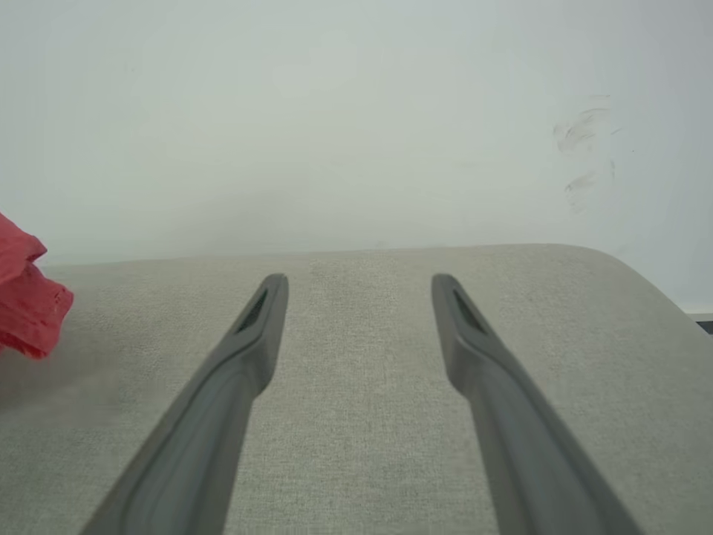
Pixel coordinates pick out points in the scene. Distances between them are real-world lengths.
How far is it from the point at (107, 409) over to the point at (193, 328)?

10.0 cm

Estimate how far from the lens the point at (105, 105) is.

58.6 cm

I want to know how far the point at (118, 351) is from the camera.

34.0 cm

